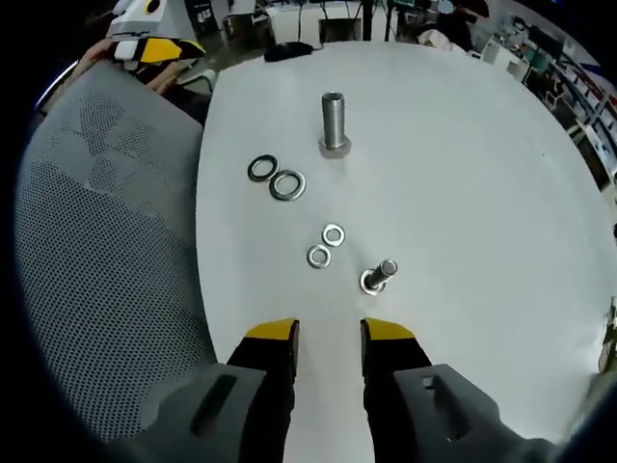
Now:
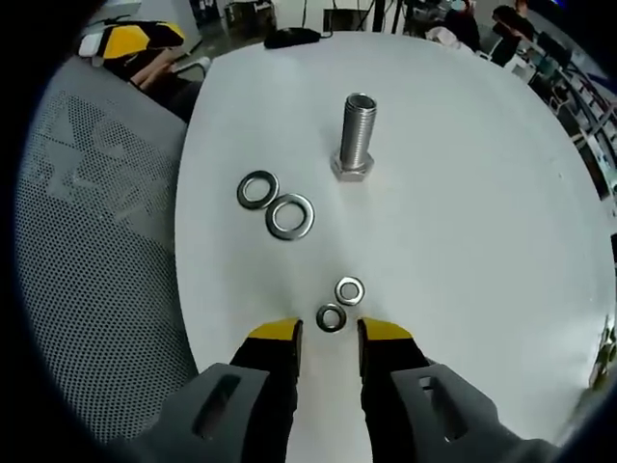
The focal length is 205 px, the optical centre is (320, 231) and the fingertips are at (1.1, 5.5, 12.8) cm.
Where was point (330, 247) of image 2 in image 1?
[318, 205]
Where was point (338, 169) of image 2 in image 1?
[324, 149]
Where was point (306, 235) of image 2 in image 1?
[299, 197]
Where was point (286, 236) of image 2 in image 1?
[285, 198]
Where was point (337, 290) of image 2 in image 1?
[324, 235]
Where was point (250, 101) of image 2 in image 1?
[255, 105]
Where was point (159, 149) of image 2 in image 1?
[179, 145]
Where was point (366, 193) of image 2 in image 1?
[346, 167]
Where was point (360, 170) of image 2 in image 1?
[339, 148]
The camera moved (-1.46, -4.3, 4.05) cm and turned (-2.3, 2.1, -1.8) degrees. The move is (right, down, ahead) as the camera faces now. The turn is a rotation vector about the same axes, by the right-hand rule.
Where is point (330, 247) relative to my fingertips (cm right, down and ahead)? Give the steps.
In image 1: (318, 205)
Lens distortion: small
With the camera's turn undone = (318, 205) rotated by (2.3, -2.1, 1.8) degrees = (311, 196)
Parallax in y = 196 - 247 = -51 px
Pixels from centre = 196 - 231 = -35 px
Depth = (focal length * move down - pixels from centre * move ahead) / parallax = (205 * (-4.3) - (-35) * 4.05) / (-51) = (-881.5 - (-141.75)) / (-51) = -739.75 / (-51) = 14.5 cm
Right of the camera = (x - centre x) * depth / focal length = (330 - 320) * 14.5 / 205 = 0.7 cm
Down from the camera = (y - centre y) * depth / focal length = (247 - 231) * 14.5 / 205 = 1.1 cm
Offset = (right, down, depth) - fingertips = (0.7, 1.1, 14.5) - (1.1, 5.5, 12.8) = (-0.4, -4.4, 1.7) cm
If I closed now, would that point be between the fingertips? no
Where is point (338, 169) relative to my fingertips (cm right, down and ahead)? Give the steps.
In image 1: (324, 149)
Lens distortion: too large to triangulate
Estimated depth ~ 15.4 cm
Right of the camera ~ 1.4 cm
Down from the camera ~ -4.8 cm
Offset = (right, down, depth) - fingertips = (1.4, -4.8, 15.4) - (1.1, 5.5, 12.8) = (0.3, -10.3, 2.6) cm
If I closed now, would that point be between the fingertips? no
